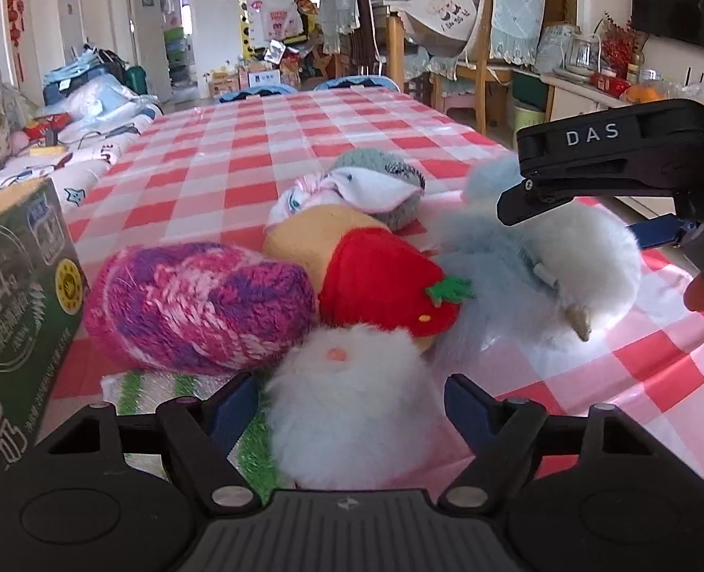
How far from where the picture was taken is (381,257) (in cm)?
17.4

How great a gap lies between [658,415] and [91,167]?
112.1 centimetres

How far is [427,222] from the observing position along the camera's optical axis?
319 mm

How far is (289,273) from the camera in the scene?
0.159 metres

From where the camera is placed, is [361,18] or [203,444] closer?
[203,444]

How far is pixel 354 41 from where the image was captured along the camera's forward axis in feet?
6.383

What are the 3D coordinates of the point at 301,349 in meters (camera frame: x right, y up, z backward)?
(-0.020, -0.025, -0.155)

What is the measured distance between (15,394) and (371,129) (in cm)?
54.4

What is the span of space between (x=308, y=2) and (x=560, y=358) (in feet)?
14.166

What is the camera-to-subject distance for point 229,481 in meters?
0.063

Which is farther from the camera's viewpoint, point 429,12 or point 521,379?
point 429,12

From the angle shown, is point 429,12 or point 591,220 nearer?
point 591,220

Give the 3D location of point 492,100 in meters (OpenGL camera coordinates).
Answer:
(0.785, 1.035, -1.969)

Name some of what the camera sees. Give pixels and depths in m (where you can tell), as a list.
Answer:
- pink-and-purple knitted hat (195, 309): 0.139 m
- white pom-pom (343, 400)
- red strawberry plush (384, 287): 0.168 m
- red-and-white checked tablecloth (245, 157): 0.482 m
- green-and-white striped cloth (149, 391): 0.175 m
- grey-green knitted ball (373, 166)

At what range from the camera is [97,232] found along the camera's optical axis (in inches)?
13.51

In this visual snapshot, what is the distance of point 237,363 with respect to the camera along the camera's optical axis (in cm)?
15.3

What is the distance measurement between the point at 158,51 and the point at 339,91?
4.051 meters

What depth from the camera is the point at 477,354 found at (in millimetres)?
203
